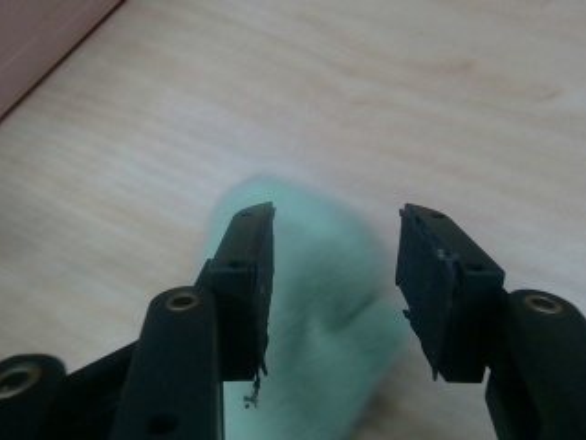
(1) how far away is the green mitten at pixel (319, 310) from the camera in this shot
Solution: Approximately 13.9 cm
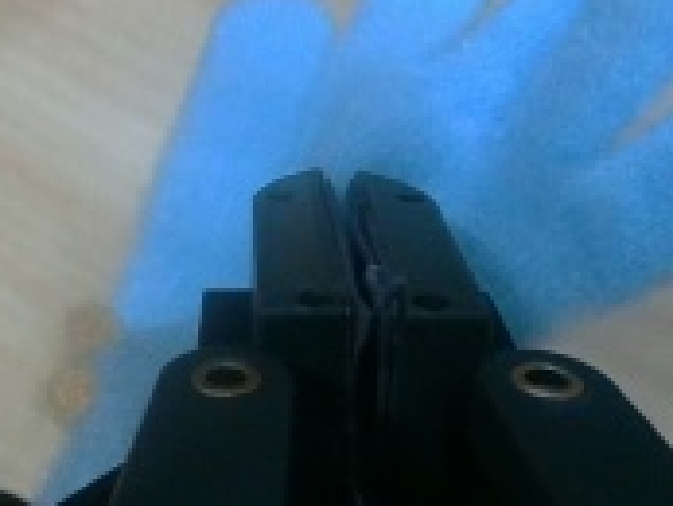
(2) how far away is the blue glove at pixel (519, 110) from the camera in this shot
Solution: Approximately 18.8 cm
